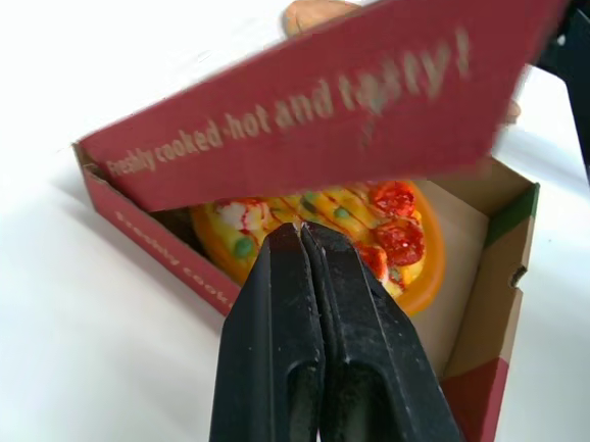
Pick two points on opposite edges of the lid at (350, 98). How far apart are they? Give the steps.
Real size ≈ 4.4 cm
Opposite edges: (319, 26), (384, 177)
Apparent size = √((384 - 319)² + (177 - 26)²) = 164 px
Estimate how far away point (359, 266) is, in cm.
7.2
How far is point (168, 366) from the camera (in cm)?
19.3
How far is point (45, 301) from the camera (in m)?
0.201
